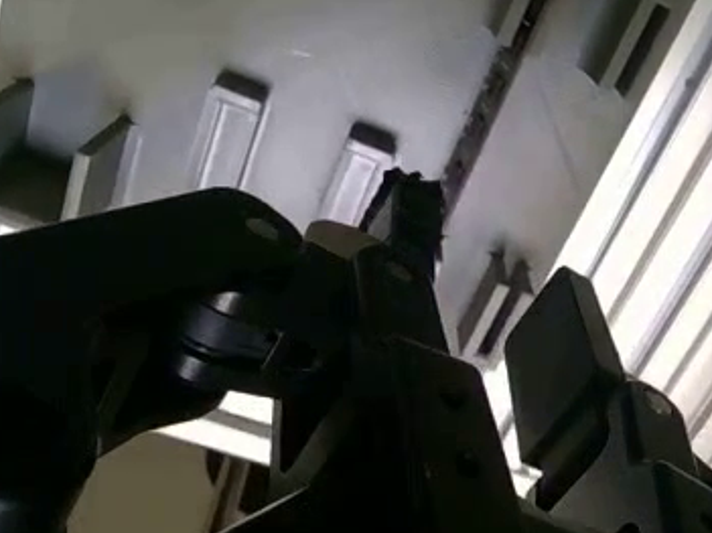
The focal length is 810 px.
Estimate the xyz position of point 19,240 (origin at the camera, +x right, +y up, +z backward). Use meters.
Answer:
(-0.035, 0.003, -0.088)

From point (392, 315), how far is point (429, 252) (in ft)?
0.093

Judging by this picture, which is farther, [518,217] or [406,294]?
[518,217]

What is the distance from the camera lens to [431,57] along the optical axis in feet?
0.885

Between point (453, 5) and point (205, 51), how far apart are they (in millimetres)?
83

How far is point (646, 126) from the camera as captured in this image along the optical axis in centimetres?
28.2

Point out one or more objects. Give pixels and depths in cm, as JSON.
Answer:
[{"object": "ram", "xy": [477, 136], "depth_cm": 27.9}]

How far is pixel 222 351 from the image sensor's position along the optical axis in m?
0.102

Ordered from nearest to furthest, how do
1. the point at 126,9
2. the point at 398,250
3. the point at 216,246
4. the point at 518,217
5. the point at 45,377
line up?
the point at 45,377 → the point at 216,246 → the point at 398,250 → the point at 126,9 → the point at 518,217

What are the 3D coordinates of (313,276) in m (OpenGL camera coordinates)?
(-0.005, -0.001, -0.109)

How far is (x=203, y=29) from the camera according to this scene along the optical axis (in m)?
0.271

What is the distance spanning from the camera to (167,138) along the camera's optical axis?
288mm

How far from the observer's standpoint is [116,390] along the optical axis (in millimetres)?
92

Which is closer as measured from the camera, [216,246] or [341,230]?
[216,246]

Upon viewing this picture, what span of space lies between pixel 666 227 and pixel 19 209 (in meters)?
0.228

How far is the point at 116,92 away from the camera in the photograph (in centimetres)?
28.3

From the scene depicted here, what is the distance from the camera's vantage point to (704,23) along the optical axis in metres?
0.265
